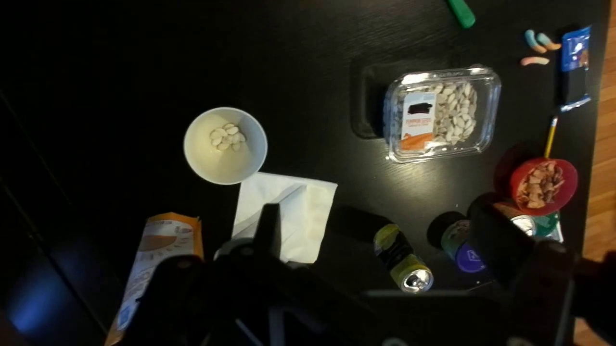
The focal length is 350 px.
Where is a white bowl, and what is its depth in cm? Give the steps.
Pixel: (227, 166)
Endpoints: (190, 167), (259, 124)
Apparent size = √((259 − 190)² + (167 − 124)²) = 81 px
True size ≈ 11.7 cm
Distance = focal length × true size ÷ apparent size = 350 × 11.7 ÷ 81 = 50.6 cm
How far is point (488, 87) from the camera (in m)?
0.562
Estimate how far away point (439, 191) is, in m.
0.679
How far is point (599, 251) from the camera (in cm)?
197.0
